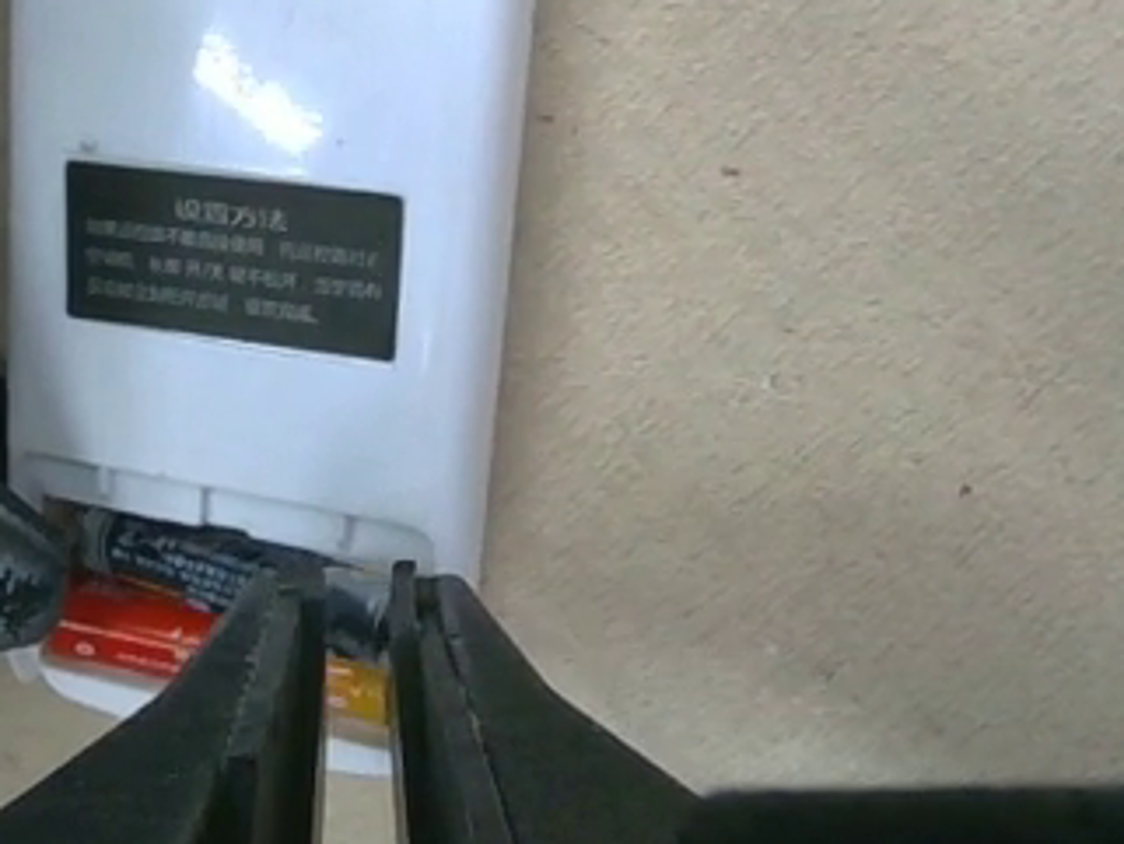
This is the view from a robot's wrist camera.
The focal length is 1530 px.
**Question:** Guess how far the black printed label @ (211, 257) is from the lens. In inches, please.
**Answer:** The depth is 6.1 in.

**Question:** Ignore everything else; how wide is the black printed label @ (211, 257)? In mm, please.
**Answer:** Close to 16 mm.

